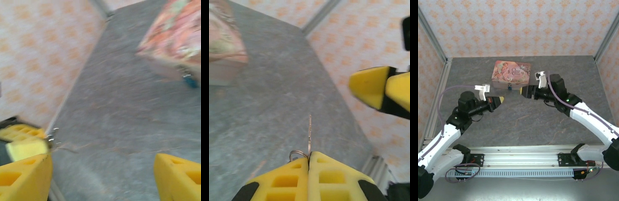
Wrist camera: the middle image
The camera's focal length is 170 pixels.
From the viewpoint of this shot, is the spot at (213, 147) under 10 centimeters away? Reply YES or NO. Answer: NO
At what distance from the camera does the spot at (244, 22) appear in cm? Answer: 52.8
Range to the spot at (360, 15) in cm? Answer: 73.7
delta depth the spot at (343, 11) vs the spot at (305, 129) in cm? Answer: 30.4
Where along the depth axis is the spot at (300, 178), counting from the camera in cm? Answer: 6.7
